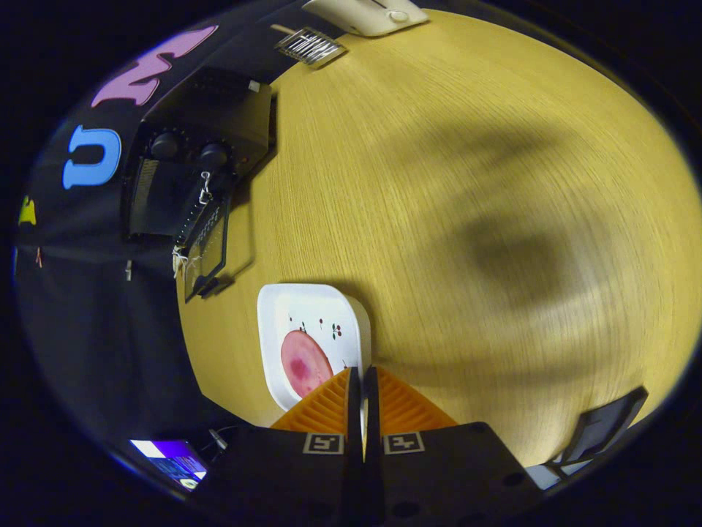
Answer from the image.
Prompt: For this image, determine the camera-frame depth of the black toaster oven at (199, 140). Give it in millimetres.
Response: It's about 190 millimeters away.

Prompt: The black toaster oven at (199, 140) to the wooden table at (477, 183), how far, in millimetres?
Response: Best guess: 275 millimeters.

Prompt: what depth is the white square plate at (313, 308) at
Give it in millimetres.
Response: I'd say 195 millimeters.

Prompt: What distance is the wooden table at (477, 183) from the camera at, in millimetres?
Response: The wooden table at (477, 183) sits about 128 millimeters away.

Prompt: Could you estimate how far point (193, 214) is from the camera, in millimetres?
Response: The camera is 331 millimeters from point (193, 214).

